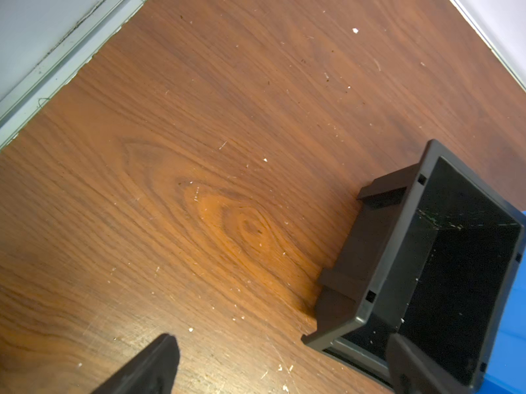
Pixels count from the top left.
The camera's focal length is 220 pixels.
Input: how far ahead along the gripper direction is the blue plastic bin at (525, 364)
Use mm.
Output: 30 millimeters
Input: Checking alignment with the blue plastic bin at (525, 364): does the arm go left or right?
Output: right
Input: For alignment with the blue plastic bin at (525, 364), how much vertical motion in the tool frame does the gripper need (mm)?
Output: down by 68 millimeters
